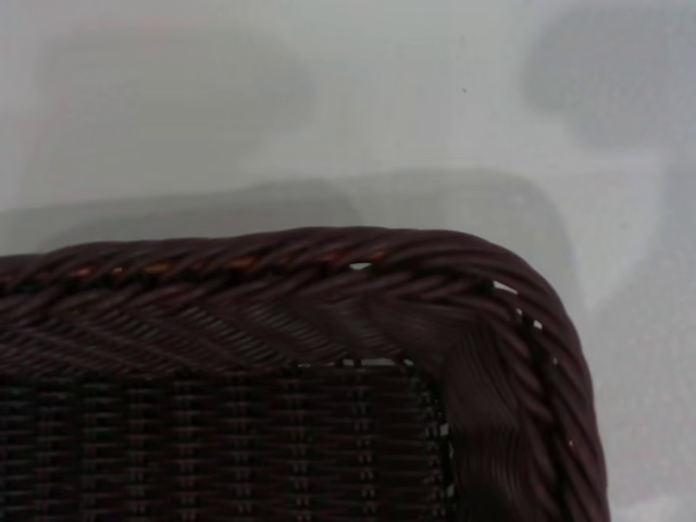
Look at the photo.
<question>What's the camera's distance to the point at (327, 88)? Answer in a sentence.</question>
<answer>The range from the camera to the point at (327, 88) is 268 mm.</answer>
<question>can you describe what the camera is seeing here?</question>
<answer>the corner of a dark brown woven basket sits on a plain pale grey surface. the part of the basket's inside that's in view looks empty. there are some soft shadows on the surface around it.</answer>
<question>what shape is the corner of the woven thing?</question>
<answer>it's rounded, with the rim curving smoothly around.</answer>
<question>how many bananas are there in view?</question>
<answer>none, no bananas here</answer>
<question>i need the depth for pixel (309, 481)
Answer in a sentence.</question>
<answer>Seen from the camera, pixel (309, 481) lies at a depth of 237 mm.</answer>
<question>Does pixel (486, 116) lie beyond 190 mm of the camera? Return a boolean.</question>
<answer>True</answer>
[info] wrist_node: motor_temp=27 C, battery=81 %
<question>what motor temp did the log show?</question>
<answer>the log shows a motor temp of 27 C.</answer>
